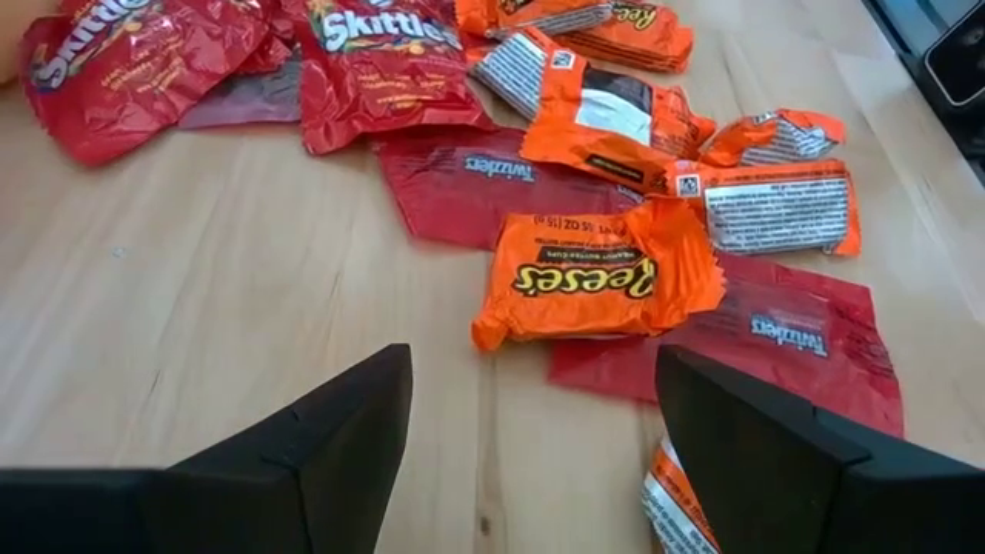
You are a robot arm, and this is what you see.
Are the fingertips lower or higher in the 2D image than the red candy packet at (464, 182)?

lower

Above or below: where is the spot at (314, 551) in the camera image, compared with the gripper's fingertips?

below

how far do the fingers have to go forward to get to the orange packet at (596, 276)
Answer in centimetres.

~5.0 cm

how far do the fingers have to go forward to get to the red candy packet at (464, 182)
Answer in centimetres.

~8.3 cm

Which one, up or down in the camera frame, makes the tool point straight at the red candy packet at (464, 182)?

up

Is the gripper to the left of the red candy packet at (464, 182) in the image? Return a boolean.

false

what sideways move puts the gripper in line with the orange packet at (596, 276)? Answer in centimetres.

right: 2.0 cm

